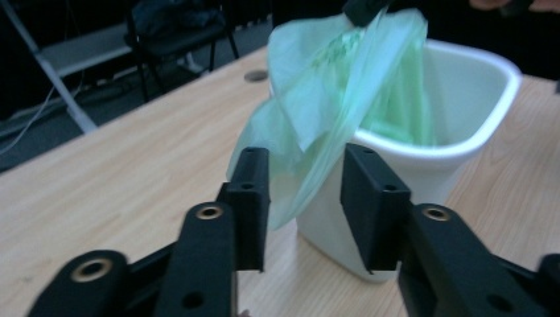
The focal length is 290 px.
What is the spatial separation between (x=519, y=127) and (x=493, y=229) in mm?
183

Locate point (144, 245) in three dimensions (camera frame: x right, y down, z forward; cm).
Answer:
(-13.3, 8.6, 28.2)

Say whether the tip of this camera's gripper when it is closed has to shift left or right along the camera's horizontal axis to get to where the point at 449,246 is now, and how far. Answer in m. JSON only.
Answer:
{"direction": "right", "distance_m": 0.026}

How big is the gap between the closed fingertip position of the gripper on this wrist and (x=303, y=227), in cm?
15.7

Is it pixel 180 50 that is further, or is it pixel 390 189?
pixel 180 50

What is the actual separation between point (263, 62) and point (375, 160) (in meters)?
0.521

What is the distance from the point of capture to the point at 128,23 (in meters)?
1.107

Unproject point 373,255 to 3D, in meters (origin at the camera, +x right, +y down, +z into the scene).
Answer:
(0.027, 0.028, 0.081)

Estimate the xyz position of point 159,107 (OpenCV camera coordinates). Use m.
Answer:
(-0.200, -0.085, 0.477)

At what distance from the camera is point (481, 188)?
0.300 metres

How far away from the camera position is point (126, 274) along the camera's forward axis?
0.059 metres

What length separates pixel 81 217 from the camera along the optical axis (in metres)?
0.316

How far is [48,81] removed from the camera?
1659 millimetres

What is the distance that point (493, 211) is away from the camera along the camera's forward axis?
27.7 cm

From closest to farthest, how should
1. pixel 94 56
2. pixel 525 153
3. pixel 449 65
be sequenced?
pixel 449 65, pixel 525 153, pixel 94 56

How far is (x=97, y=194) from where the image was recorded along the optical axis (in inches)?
13.35

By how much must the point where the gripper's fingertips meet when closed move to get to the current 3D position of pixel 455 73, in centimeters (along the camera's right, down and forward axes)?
(11.3, -6.6, 8.7)

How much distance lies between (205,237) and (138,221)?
282 mm

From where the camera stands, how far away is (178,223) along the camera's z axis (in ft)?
0.976

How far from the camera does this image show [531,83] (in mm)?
438

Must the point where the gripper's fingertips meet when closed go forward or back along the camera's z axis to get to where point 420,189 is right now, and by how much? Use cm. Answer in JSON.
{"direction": "forward", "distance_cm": 2.9}

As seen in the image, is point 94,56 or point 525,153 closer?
point 525,153

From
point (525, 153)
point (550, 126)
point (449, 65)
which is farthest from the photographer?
point (550, 126)

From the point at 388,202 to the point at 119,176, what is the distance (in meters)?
0.368

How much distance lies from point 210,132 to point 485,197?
341 millimetres

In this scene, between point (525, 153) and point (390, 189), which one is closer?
point (390, 189)

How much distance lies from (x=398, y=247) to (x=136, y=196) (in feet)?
1.059
